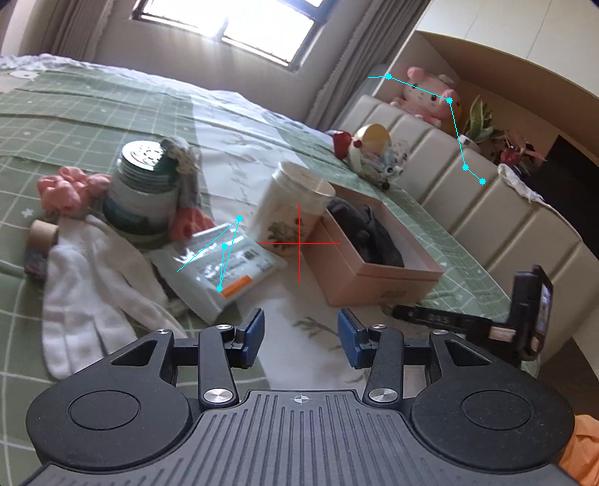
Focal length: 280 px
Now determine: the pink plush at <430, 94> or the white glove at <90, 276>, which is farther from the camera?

pink plush

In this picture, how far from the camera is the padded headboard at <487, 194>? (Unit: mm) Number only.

811

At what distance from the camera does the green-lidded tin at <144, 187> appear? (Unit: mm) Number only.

221

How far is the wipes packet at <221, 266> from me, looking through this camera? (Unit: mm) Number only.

257

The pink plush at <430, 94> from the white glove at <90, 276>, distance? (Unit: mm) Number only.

1692

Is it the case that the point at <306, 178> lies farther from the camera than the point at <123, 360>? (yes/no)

Yes

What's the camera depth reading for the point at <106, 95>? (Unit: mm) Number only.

501

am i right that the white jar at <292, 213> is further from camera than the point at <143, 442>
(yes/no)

Yes

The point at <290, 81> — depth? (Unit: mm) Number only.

2006

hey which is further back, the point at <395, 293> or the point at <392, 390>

point at <395, 293>

